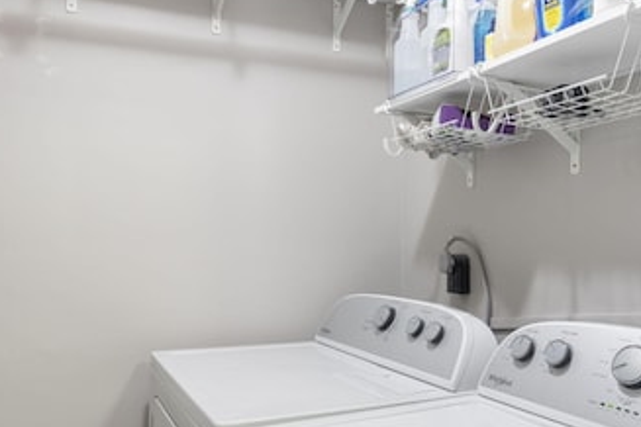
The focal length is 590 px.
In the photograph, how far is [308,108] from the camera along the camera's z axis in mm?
2205

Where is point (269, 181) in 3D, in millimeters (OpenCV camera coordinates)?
(-181, -109, 2121)

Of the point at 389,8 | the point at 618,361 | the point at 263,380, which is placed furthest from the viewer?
the point at 389,8

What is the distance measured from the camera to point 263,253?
6.84 ft

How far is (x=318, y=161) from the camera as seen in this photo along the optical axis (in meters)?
2.20

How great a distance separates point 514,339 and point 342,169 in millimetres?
1151

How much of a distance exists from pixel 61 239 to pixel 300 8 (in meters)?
1.17

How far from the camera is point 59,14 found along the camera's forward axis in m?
1.91

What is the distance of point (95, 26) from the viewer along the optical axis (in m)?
1.94

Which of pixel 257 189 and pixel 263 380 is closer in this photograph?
pixel 263 380

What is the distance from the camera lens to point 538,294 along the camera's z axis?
5.36ft

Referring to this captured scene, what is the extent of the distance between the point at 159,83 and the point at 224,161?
0.33 metres

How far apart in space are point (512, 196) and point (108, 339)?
4.41 feet

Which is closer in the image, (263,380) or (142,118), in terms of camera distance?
(263,380)

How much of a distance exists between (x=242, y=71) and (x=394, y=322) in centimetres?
105

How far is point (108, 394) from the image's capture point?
1.86m

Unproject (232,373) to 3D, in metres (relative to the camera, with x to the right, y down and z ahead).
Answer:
(-0.23, 0.42, 1.50)

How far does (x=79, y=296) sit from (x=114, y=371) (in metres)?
0.26

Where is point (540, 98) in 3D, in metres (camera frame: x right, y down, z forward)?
(0.51, -0.26, 1.37)

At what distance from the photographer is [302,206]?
7.10 ft

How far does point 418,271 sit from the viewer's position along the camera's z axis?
7.22 feet

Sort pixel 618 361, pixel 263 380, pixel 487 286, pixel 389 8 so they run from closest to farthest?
pixel 618 361 → pixel 263 380 → pixel 487 286 → pixel 389 8

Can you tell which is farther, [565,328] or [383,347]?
[383,347]
